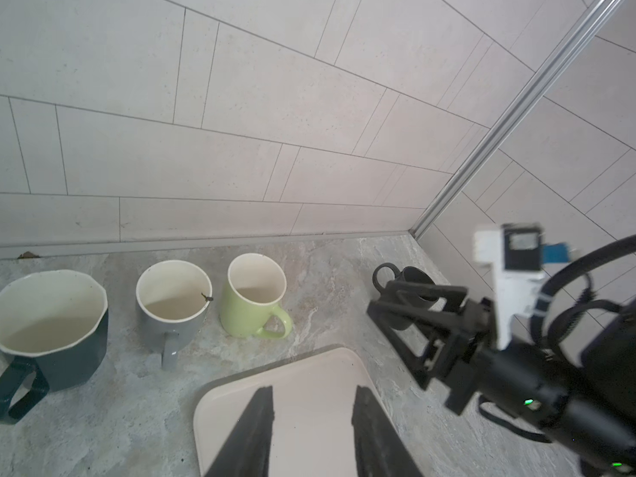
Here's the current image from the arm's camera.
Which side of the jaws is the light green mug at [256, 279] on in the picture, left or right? left
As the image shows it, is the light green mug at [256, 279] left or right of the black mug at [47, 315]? right
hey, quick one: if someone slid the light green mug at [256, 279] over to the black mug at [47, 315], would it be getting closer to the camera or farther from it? closer
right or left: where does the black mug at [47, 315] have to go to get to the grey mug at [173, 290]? right
